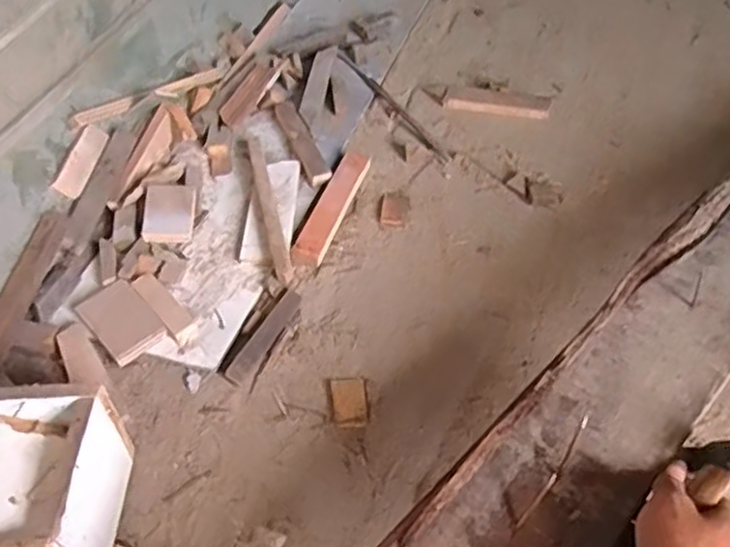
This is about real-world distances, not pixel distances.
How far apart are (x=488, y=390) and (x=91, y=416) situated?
36.8 centimetres

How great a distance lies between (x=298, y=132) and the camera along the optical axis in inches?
36.61

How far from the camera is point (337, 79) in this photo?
101.4 cm

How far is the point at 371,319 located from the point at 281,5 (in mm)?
690

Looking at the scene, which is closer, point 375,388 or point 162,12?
point 375,388

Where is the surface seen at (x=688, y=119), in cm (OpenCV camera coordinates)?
(43.9, -21.0, 93.1)

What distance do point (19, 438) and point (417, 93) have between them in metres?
0.714

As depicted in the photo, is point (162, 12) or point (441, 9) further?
point (441, 9)

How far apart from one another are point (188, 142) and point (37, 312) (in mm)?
315

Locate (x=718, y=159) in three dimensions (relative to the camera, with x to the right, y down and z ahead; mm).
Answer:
(445, -143, 865)

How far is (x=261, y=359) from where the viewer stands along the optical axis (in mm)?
696

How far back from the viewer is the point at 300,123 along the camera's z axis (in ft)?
3.094

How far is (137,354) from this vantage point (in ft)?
2.297

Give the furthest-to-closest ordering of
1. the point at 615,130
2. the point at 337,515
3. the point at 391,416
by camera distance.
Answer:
the point at 615,130, the point at 391,416, the point at 337,515

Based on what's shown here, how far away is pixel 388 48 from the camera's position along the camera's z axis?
107.9 cm

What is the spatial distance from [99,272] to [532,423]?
517 mm

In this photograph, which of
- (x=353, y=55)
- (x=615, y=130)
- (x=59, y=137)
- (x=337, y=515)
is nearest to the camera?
(x=337, y=515)

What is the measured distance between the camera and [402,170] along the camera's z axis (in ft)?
2.934

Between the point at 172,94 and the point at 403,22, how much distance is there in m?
0.413

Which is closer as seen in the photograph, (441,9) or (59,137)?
(59,137)

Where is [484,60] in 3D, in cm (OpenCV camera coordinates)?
(18.7, -33.3, 105.8)

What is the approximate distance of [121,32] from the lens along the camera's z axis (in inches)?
36.79

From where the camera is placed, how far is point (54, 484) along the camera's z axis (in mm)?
514
